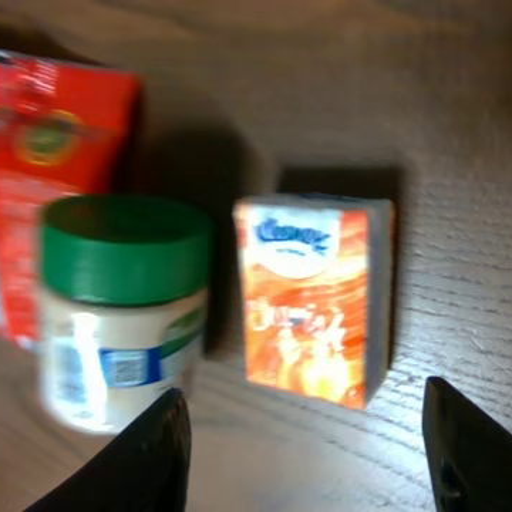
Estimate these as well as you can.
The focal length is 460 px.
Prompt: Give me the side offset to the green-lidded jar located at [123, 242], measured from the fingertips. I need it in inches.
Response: 2.3 inches left.

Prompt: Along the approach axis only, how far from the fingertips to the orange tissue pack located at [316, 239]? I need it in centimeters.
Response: Around 7.0 centimeters.

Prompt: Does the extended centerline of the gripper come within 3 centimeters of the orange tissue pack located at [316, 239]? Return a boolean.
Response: True

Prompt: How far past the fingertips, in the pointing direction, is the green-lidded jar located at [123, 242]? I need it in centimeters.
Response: Around 7.3 centimeters.

